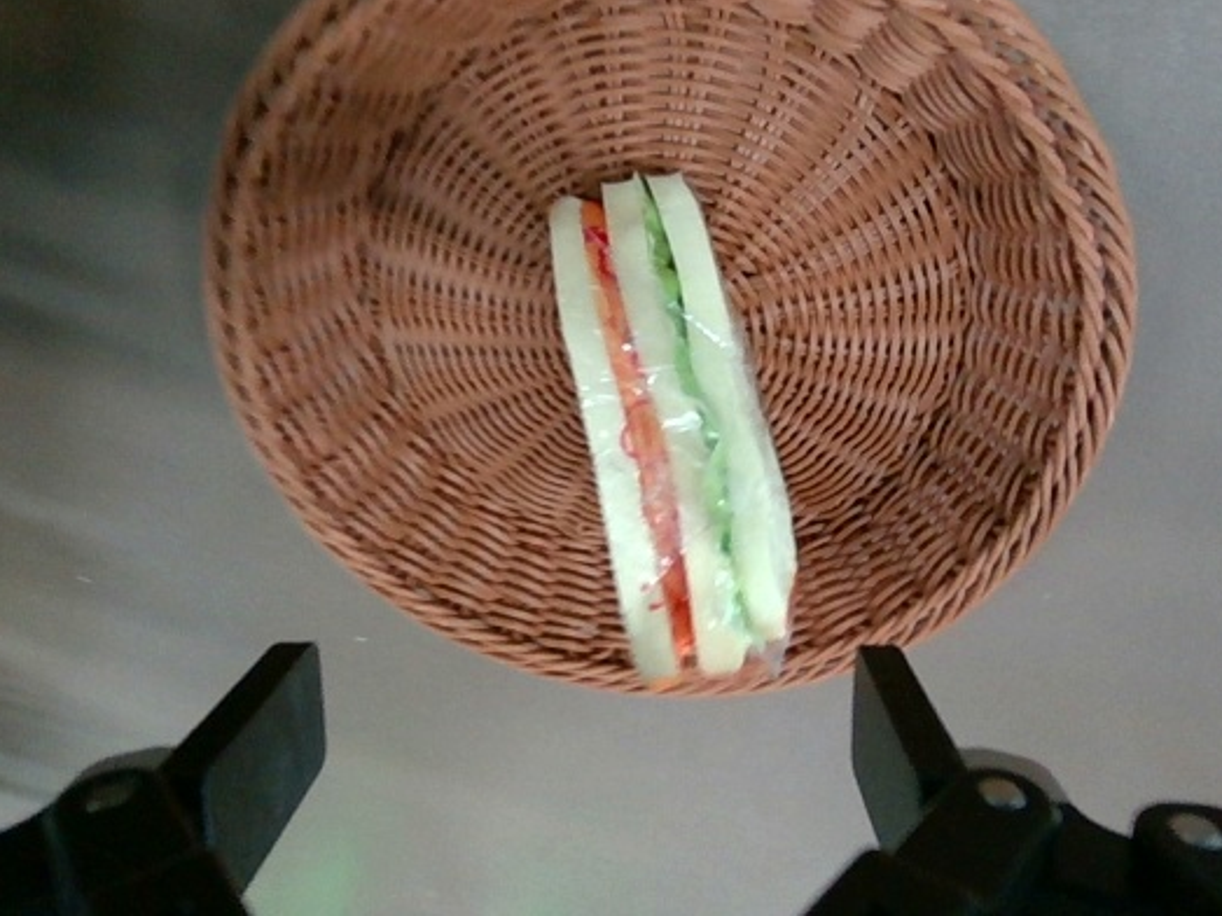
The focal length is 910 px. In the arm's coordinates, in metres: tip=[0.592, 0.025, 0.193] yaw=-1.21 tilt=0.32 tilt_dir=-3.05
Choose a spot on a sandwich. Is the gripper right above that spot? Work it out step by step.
Sandwich: at (674, 438)
Spot straight below the gripper: (653, 361)
Error right in the picture ≈ 0.007 m
Error up in the picture ≈ -0.018 m
Picture right, in the arm's axes = (cos(yaw), sin(yaw)) = (cos(-1.21), sin(-1.21)) = (0.353, -0.936)
Picture up, in the arm's axes = (-sin(yaw), cos(yaw)) = (0.936, 0.353)
Move = error right × picture right + error up × picture up = 0.007 × (0.353, -0.936) + (-0.018) × (0.936, 0.353) = (-0.014, -0.013) m
Target = tip + move = (0.592, 0.025) + (-0.014, -0.013) = (0.578, 0.012) m
Length of the move = √((-0.014)² + (-0.013)²) = 0.019 m
Lined up (within 0.02 m)? 0.019 < 0.02, so yes
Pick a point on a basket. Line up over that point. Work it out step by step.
Basket: at (377, 146)
Spot straight below the gripper: (653, 361)
Error right in the picture ≈ -0.096 m
Error up in the picture ≈ 0.049 m
Picture right, in the arm's axes = (cos(yaw), sin(yaw)) = (cos(-1.21), sin(-1.21)) = (0.353, -0.936)
Picture up, in the arm's axes = (-sin(yaw), cos(yaw)) = (0.936, 0.353)
Move = error right × picture right + error up × picture up = -0.096 × (0.353, -0.936) + 0.049 × (0.936, 0.353) = (0.012, 0.107) m
Target = tip + move = (0.592, 0.025) + (0.012, 0.107) = (0.604, 0.132) m
Length of the move = √(0.012² + 0.107²) = 0.108 m
Lined up before the move (within 0.02 m)? 0.108 ≥ 0.02, so no
